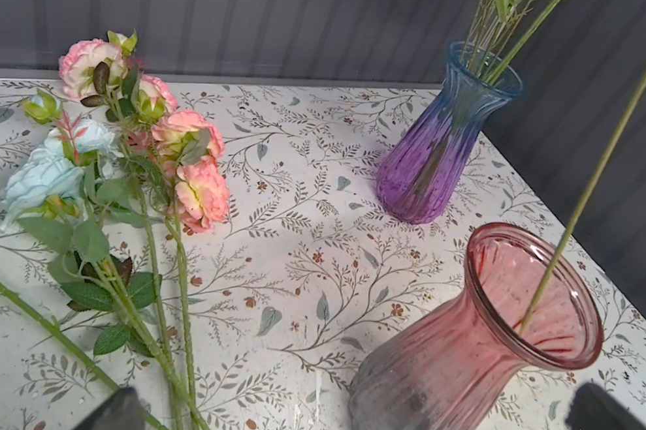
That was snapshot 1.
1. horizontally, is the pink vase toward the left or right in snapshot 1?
right
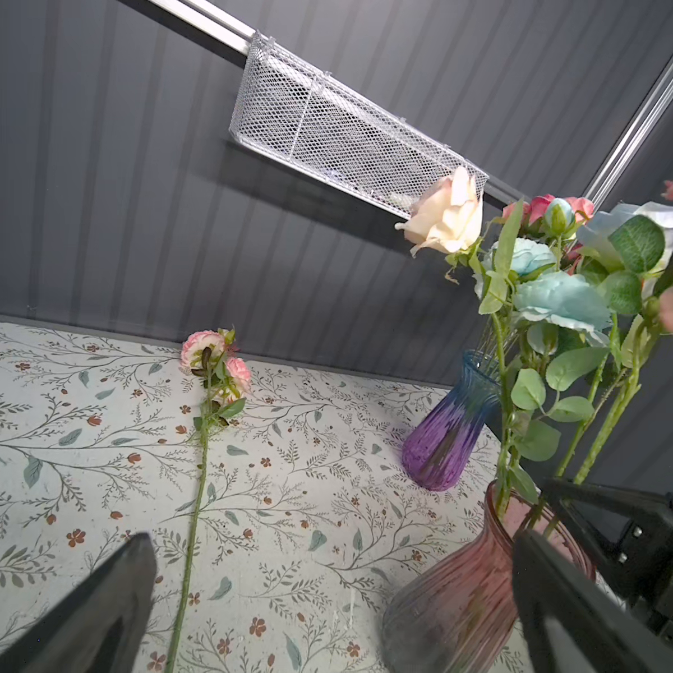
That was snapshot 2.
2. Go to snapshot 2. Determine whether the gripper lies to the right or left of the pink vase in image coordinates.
left
